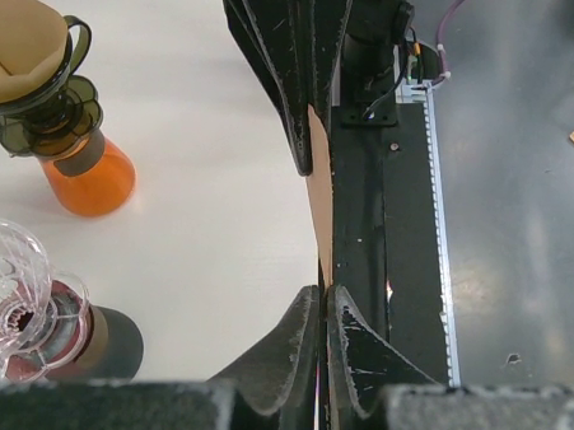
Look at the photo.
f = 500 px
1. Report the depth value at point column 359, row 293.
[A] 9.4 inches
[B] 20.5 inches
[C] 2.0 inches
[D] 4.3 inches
[B]
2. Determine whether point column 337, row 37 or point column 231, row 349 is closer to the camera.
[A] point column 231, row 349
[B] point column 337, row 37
[B]
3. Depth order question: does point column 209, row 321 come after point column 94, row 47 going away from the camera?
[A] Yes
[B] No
[B]
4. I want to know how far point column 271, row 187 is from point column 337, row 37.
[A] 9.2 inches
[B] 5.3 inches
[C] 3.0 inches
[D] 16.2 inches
[D]
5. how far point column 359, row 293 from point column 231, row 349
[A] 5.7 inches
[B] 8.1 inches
[A]
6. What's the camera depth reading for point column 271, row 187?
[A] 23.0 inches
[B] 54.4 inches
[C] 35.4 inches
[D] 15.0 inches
[A]
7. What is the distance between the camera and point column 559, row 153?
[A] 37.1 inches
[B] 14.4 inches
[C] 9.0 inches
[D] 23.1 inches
[D]
